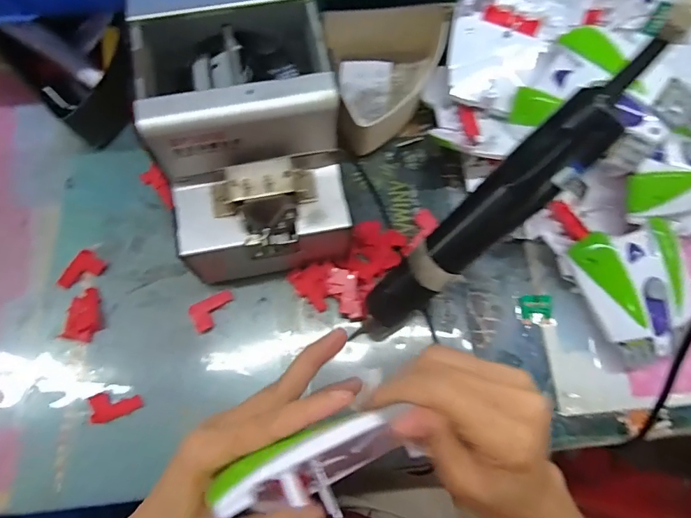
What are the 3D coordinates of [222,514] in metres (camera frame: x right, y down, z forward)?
(-0.049, 0.102, 0.180)

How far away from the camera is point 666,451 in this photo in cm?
85.9

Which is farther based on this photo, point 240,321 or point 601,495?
point 601,495

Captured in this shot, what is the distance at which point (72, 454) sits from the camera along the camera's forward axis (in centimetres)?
34.0

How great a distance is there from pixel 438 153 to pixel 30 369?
40.8cm

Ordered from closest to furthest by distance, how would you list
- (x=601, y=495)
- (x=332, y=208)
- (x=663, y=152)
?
(x=332, y=208)
(x=663, y=152)
(x=601, y=495)

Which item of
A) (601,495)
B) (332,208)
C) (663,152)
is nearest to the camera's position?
(332,208)

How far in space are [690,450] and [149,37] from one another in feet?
3.437

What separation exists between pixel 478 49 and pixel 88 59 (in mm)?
347

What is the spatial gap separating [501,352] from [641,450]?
71.4 centimetres

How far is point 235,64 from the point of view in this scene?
30.9 cm

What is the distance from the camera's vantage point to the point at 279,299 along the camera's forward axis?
39.2cm

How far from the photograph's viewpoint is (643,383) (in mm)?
381

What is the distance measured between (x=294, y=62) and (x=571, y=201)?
0.814 ft

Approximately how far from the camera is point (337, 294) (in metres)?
0.382

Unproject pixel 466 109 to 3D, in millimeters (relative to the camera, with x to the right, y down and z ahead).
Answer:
(105, -130, 412)

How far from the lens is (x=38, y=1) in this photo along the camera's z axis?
0.337 m

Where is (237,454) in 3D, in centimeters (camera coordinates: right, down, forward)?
(-5.1, 9.2, 21.4)

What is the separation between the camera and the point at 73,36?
406 mm

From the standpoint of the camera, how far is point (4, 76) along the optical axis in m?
0.450

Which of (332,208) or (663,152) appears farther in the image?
(663,152)

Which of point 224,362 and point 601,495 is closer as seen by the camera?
point 224,362

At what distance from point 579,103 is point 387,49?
274 millimetres
